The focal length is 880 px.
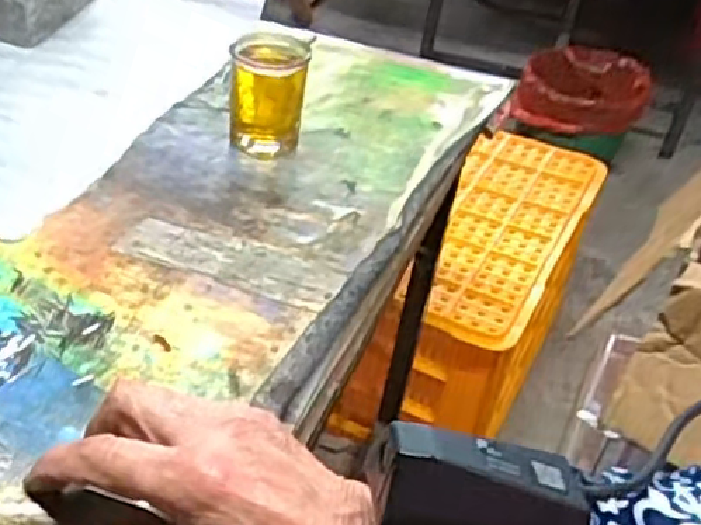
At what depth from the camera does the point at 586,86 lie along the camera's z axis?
180.2cm

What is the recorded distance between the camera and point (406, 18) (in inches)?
98.38

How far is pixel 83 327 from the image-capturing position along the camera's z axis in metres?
0.510

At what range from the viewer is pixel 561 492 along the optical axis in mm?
300

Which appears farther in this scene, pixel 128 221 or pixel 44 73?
pixel 44 73

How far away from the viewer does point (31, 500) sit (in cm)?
32.3

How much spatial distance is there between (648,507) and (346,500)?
0.117m

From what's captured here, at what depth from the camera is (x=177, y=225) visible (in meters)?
0.606

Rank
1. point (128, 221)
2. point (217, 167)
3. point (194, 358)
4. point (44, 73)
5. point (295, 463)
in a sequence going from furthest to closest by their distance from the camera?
point (44, 73), point (217, 167), point (128, 221), point (194, 358), point (295, 463)

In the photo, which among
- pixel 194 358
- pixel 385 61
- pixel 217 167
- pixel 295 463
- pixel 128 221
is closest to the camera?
pixel 295 463

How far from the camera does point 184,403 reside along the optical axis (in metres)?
0.323

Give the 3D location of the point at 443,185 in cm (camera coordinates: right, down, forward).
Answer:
(6.6, -5.6, 67.5)

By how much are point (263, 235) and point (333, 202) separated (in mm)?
67

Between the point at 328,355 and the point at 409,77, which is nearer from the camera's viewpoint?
the point at 328,355

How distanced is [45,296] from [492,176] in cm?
89.2

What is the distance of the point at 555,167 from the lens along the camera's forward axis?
1336mm

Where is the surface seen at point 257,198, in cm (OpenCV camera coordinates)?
(-7.0, -4.6, 64.3)

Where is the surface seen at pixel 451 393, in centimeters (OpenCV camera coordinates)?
(11.9, 16.3, 110.4)

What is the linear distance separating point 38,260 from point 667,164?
5.394 ft

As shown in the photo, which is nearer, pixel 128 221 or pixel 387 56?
pixel 128 221

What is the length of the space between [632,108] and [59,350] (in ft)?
5.263

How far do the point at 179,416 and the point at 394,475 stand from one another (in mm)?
85

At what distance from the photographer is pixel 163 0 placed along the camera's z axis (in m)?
0.914
